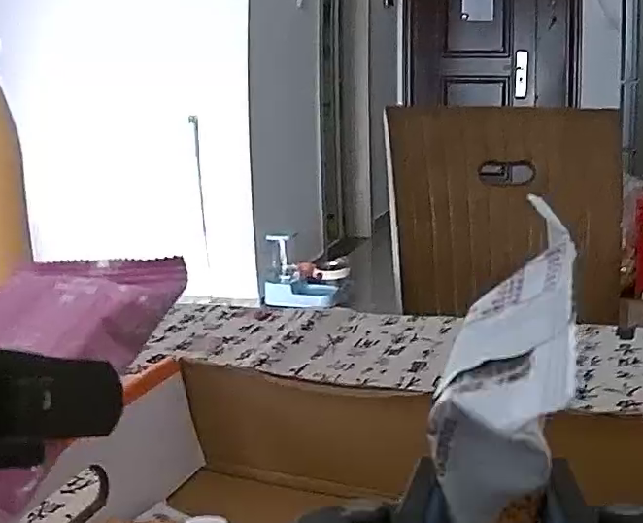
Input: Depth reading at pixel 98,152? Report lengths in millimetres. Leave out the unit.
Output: 3042
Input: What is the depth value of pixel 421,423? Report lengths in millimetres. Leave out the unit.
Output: 340
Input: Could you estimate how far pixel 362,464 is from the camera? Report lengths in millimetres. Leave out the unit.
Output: 361
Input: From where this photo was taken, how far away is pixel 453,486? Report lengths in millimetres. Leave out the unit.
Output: 110
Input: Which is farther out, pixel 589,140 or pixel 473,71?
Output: pixel 473,71
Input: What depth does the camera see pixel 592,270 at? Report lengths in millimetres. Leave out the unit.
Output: 1111
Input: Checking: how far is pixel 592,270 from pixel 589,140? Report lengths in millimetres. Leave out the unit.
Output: 216
